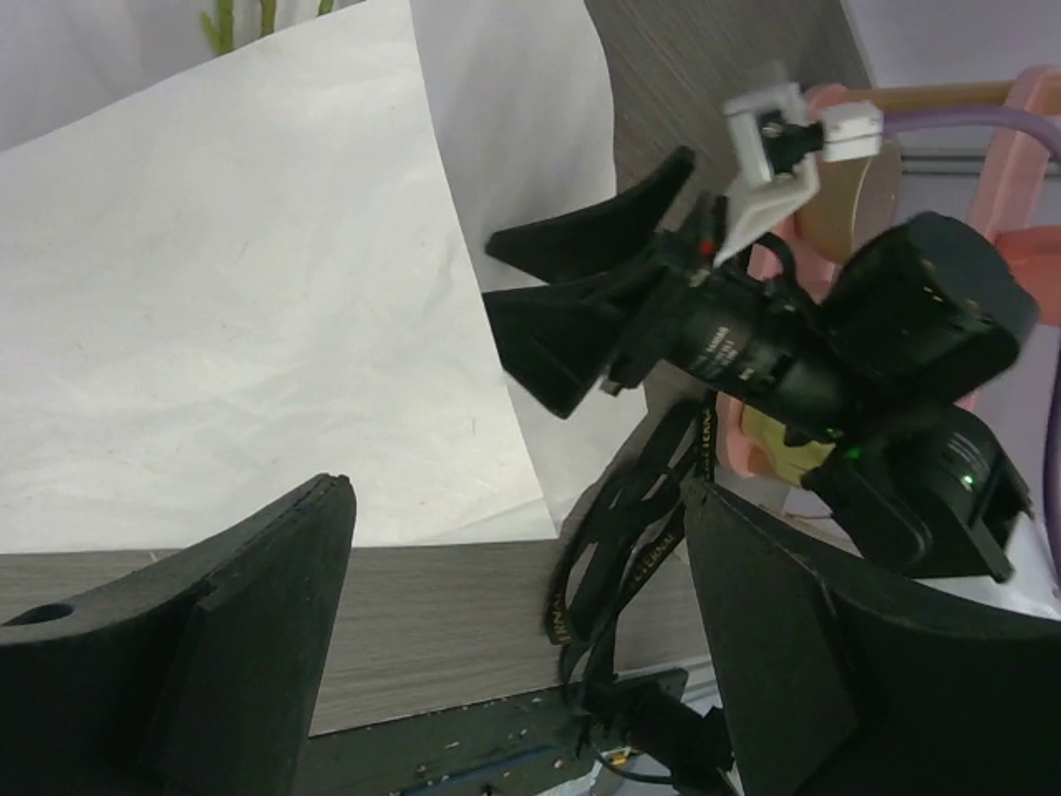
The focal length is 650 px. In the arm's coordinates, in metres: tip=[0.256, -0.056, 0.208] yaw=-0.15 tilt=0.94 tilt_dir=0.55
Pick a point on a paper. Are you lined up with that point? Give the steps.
Paper: at (241, 314)
Spot straight below the gripper: (192, 343)
Gap right in the image ≈ 0.022 m
Gap up in the image ≈ 0.009 m
Image right, in the arm's axes = (cos(yaw), sin(yaw)) = (cos(-0.15), sin(-0.15)) = (0.989, -0.149)
Image up, in the arm's axes = (-sin(yaw), cos(yaw)) = (0.149, 0.989)
Move = gap right × image right + gap up × image up = 0.022 × (0.989, -0.149) + 0.009 × (0.149, 0.989) = (0.023, 0.006) m
New position = tip + move = (0.256, -0.056) + (0.023, 0.006) = (0.279, -0.050) m
Length of the move = √(0.023² + 0.006²) = 0.024 m
Lined up (within 0.02 m)? 0.024 ≥ 0.02, so no
